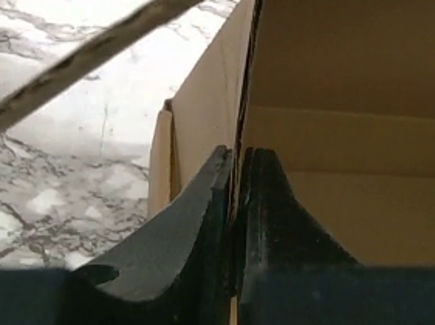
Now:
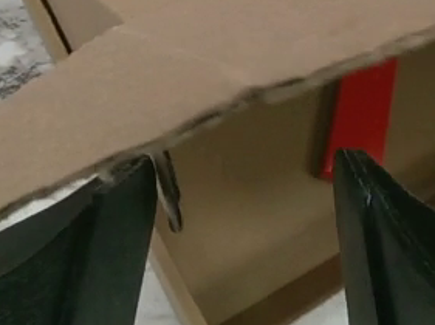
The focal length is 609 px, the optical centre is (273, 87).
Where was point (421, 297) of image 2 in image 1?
on the gripper
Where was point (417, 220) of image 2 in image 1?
on the gripper
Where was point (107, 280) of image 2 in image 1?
on the gripper
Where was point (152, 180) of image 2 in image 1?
on the gripper
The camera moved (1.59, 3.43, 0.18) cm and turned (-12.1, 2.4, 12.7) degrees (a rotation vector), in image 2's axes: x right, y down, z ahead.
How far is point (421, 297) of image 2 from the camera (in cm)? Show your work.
Match in image 1: it moves with the camera, so can't triangulate
Depth by eye ≈ 6.2 cm
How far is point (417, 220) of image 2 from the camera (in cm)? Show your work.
Match in image 1: it moves with the camera, so can't triangulate
Depth by eye ≈ 9.7 cm
